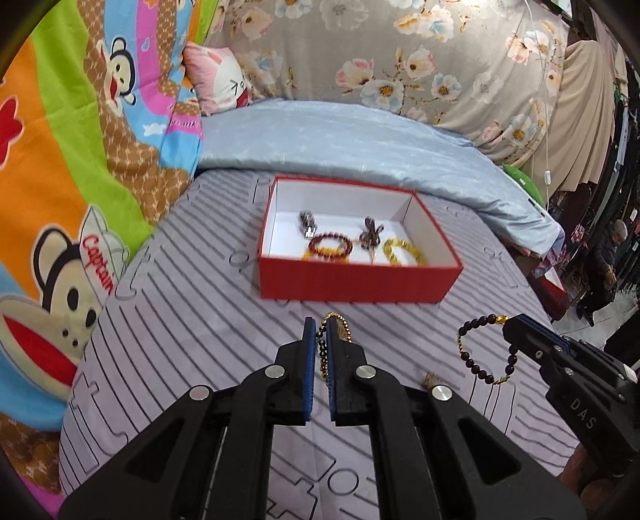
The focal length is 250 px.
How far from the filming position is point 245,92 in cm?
91.1

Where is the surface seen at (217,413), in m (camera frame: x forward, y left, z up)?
(0.062, 0.033, -0.049)

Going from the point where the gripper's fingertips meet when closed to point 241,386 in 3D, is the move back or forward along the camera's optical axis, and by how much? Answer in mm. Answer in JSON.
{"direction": "back", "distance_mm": 60}

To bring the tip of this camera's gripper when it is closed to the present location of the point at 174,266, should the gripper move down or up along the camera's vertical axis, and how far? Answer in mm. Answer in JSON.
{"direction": "up", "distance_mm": 27}

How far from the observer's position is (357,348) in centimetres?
9.4

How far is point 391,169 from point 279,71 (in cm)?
88.3

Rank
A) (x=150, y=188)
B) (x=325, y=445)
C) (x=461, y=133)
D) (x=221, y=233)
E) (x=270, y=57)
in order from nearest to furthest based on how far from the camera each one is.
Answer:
(x=325, y=445)
(x=221, y=233)
(x=150, y=188)
(x=270, y=57)
(x=461, y=133)

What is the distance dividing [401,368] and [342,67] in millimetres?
1234

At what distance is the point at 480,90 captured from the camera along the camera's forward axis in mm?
844

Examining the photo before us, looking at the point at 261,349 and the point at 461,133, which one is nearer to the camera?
the point at 261,349

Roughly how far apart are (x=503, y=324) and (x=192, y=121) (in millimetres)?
756

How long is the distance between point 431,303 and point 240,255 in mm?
257

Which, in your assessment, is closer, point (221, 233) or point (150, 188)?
point (221, 233)

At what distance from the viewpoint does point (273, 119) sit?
75.9cm

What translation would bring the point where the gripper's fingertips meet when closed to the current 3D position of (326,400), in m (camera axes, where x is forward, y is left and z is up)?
(0.063, -0.006, -0.090)

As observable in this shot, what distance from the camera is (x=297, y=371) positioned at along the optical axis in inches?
3.17

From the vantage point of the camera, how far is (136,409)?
14.6 centimetres

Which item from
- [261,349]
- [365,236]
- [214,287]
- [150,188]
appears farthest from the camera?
[150,188]

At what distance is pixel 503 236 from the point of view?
56.4 cm

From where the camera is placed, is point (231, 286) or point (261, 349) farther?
point (231, 286)

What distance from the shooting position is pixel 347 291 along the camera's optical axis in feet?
0.858

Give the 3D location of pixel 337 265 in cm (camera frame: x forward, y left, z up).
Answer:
(23.1, -1.6, -0.5)

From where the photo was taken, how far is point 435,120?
3.529 feet

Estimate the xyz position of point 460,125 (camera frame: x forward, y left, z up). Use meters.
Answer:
(1.024, -0.755, 0.725)

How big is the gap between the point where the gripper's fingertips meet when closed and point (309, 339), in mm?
31

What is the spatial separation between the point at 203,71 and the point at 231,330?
0.970 m

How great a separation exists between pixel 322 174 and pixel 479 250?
35.4 centimetres
